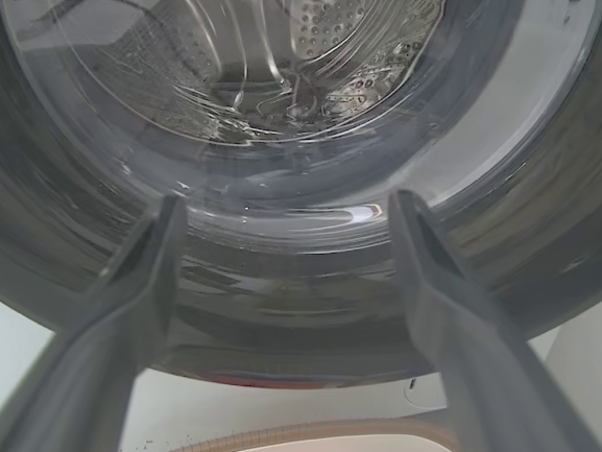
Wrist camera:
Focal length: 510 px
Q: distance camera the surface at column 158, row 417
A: approximately 481 mm
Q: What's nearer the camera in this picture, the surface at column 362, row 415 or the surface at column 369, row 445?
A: the surface at column 369, row 445
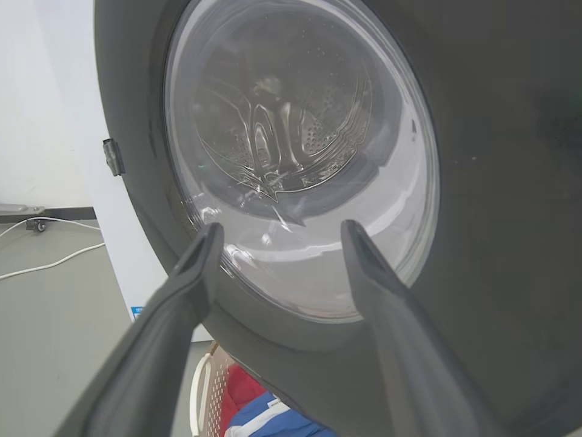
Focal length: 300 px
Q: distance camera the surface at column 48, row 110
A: approximately 874 mm
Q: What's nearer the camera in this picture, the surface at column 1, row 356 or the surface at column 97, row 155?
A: the surface at column 97, row 155
